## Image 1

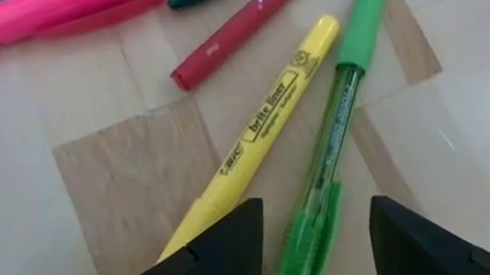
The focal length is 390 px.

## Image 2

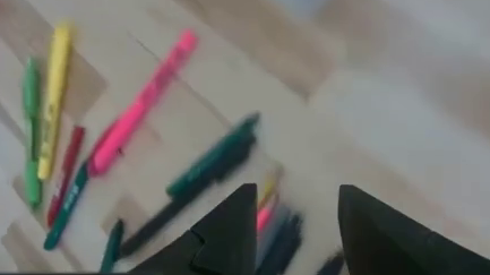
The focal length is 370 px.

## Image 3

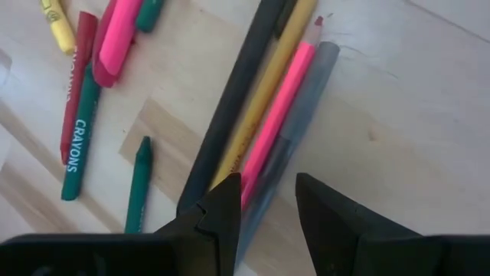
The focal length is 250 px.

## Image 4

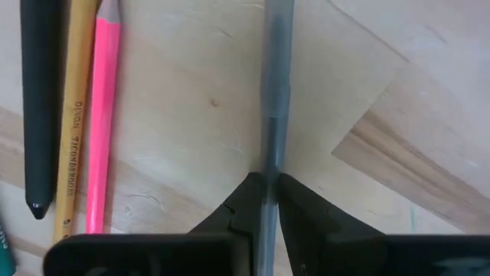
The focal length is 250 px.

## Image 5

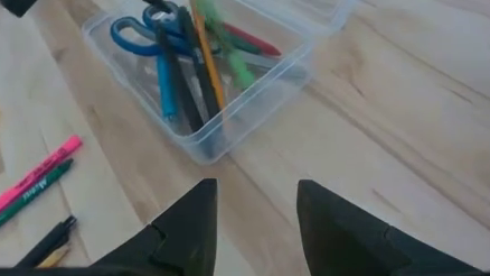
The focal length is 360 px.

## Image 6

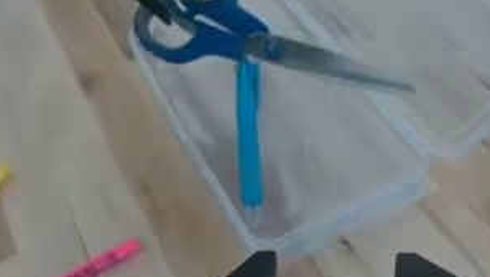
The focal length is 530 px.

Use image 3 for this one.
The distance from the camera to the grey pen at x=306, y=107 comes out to 0.11 m.
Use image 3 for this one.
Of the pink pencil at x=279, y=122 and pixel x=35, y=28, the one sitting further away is pixel x=35, y=28.
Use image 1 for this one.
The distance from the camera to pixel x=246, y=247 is 0.08 m.
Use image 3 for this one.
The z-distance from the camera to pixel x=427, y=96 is 0.09 m.
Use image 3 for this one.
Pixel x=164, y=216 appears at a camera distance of 0.13 m.
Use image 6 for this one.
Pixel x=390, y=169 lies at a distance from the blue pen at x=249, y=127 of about 0.10 m.
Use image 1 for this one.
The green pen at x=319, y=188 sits 0.12 m from the camera.
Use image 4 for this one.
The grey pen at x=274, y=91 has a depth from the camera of 0.08 m.
